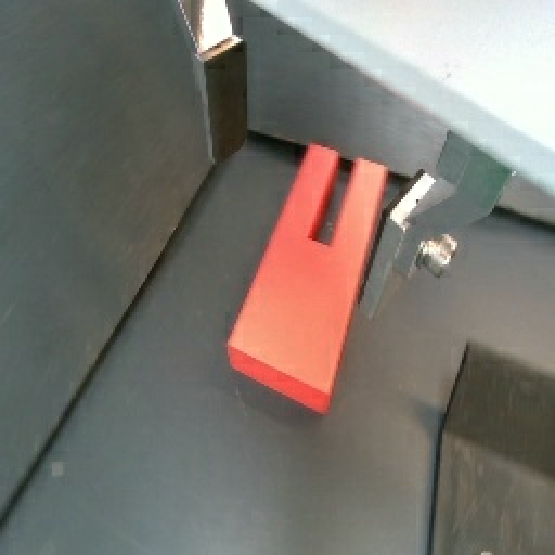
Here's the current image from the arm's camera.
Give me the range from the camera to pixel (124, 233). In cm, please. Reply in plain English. Around 24 cm.
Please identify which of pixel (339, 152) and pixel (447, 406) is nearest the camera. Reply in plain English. Pixel (447, 406) is in front.
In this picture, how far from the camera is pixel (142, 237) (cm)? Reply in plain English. I'd say 24 cm.
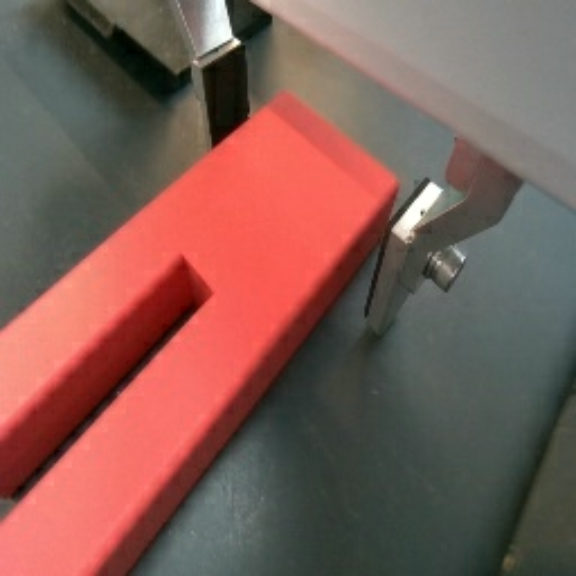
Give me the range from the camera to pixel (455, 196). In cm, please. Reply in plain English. Around 10 cm.
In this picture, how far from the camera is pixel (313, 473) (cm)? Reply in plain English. I'd say 12 cm.
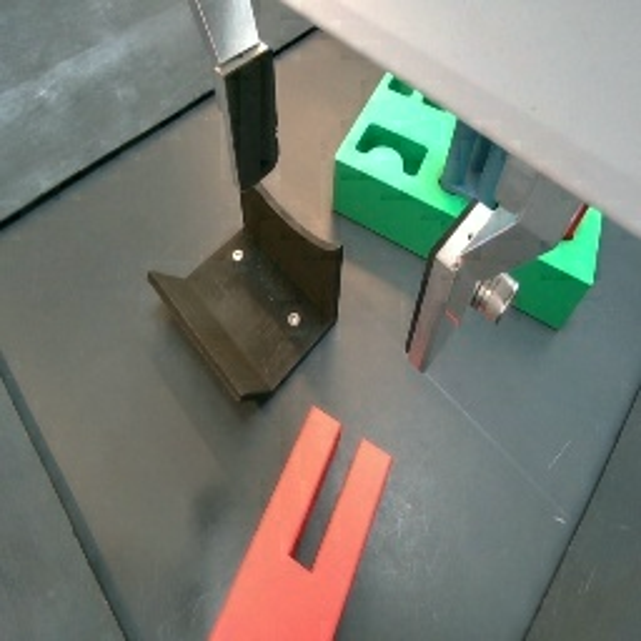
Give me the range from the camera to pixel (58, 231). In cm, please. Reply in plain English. Around 39 cm.
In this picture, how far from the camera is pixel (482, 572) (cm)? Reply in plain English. I'd say 26 cm.
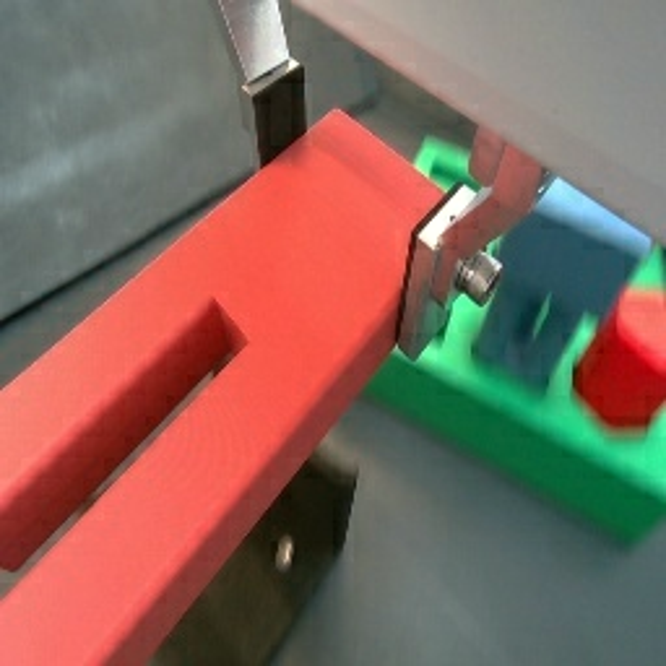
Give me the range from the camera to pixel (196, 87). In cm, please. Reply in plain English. Around 43 cm.
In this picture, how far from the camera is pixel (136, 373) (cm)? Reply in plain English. I'd say 12 cm.
